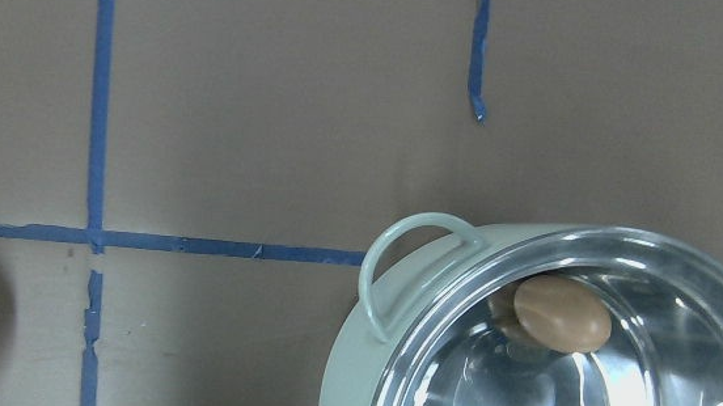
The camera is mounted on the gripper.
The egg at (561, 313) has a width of 5 centimeters.
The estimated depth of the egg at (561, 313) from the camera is 37 centimeters.
